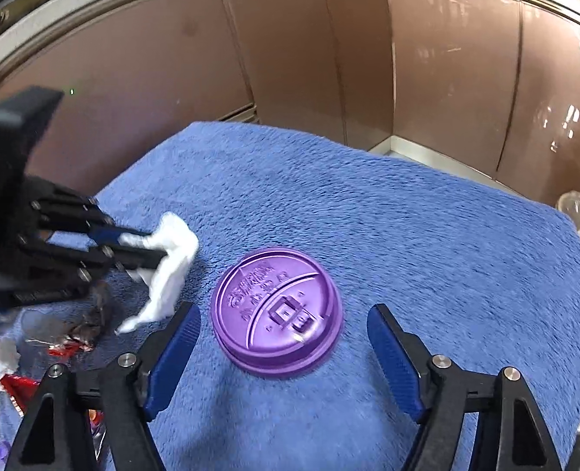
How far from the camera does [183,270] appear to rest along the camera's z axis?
0.17 meters

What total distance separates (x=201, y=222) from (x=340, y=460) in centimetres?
21.3

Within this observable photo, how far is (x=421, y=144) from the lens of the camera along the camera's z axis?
91.2 centimetres

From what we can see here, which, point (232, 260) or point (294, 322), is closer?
point (294, 322)

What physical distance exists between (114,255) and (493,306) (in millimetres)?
245

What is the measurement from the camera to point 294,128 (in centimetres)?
65.6

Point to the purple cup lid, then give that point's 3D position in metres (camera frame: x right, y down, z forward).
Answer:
(276, 313), at (-0.007, 0.042, 0.141)

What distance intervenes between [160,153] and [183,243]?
0.840 feet

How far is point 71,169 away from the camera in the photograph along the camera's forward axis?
34.6 cm

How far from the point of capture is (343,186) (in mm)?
230

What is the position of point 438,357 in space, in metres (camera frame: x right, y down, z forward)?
(0.048, 0.040, 0.072)

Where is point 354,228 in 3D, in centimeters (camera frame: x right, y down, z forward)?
(4.8, -0.5, 19.8)

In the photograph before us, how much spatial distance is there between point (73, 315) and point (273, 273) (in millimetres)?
202

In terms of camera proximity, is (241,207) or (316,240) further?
(241,207)

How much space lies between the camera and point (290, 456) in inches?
4.09

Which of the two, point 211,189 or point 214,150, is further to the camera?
point 214,150

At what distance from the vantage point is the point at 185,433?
0.380ft

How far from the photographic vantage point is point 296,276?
0.15 metres
